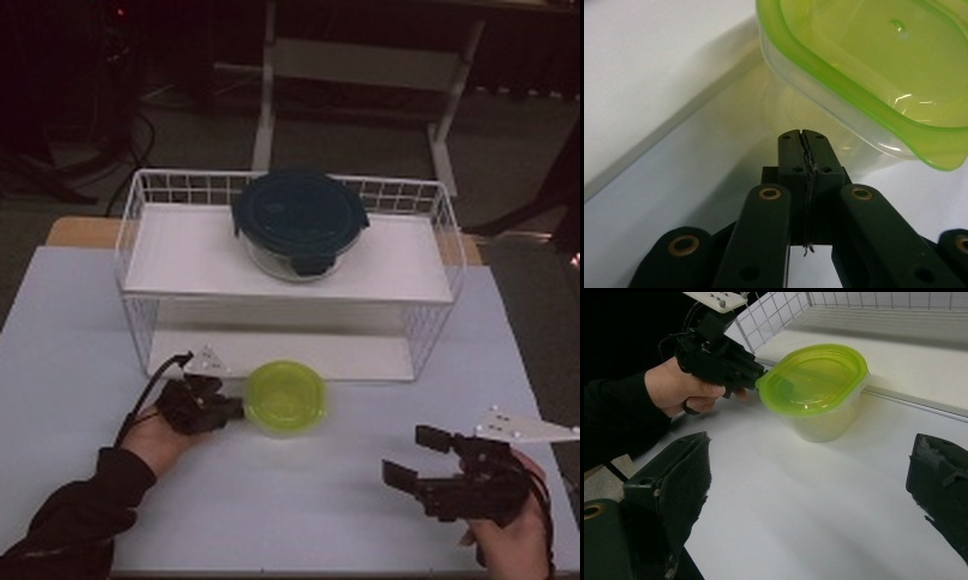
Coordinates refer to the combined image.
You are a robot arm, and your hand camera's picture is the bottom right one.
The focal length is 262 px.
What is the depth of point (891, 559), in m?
0.185
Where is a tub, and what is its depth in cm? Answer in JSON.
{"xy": [817, 382], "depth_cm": 25.2}
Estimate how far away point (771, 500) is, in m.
0.254
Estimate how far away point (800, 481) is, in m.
0.257
